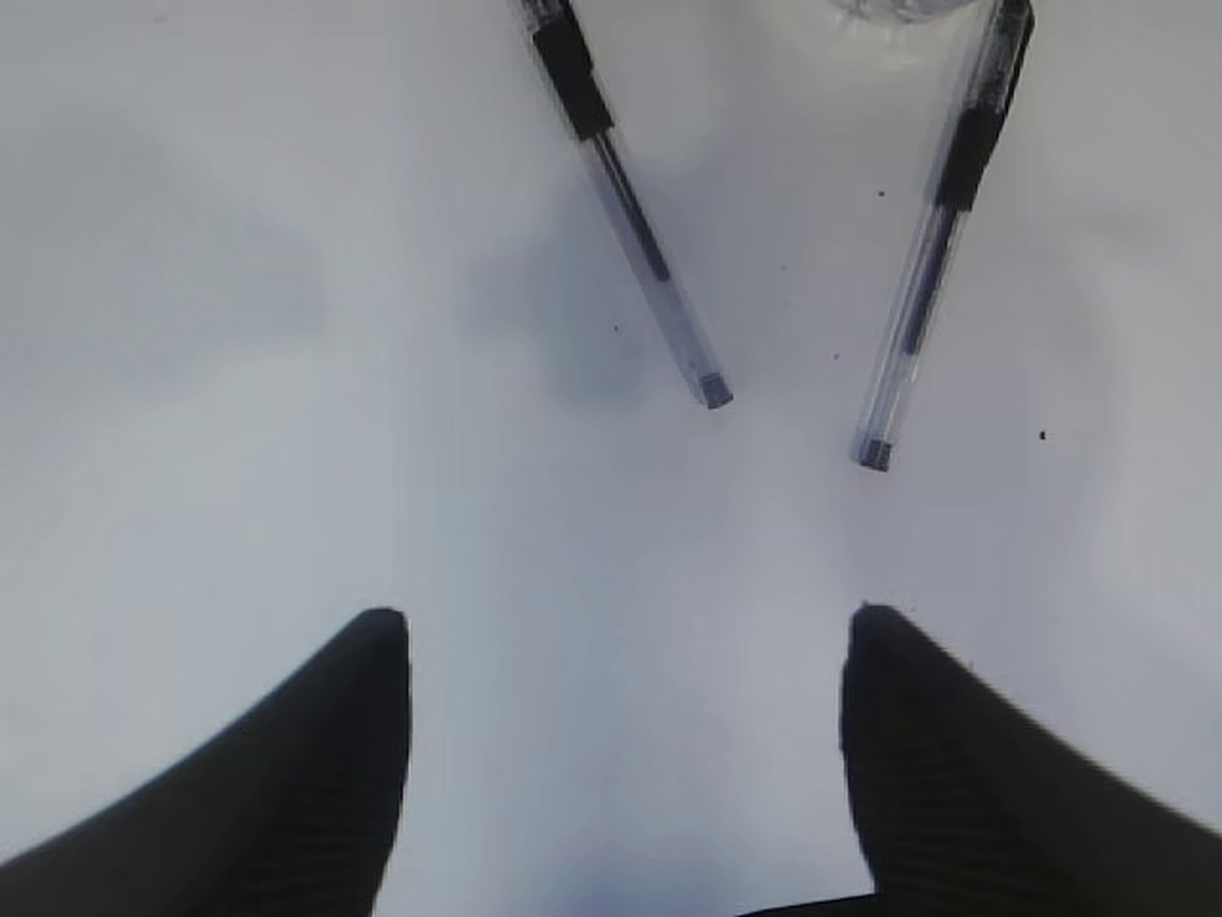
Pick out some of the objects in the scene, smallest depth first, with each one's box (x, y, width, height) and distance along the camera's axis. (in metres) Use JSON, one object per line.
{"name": "clear black pen", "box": [517, 0, 216, 409], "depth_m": 0.255}
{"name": "clear black pen", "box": [857, 0, 178, 472], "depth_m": 0.291}

